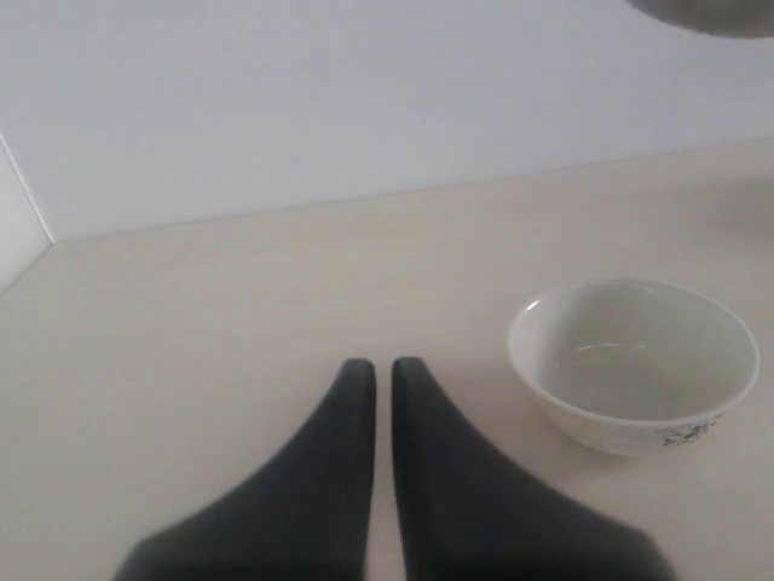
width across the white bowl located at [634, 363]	121 mm
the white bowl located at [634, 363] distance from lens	374 mm
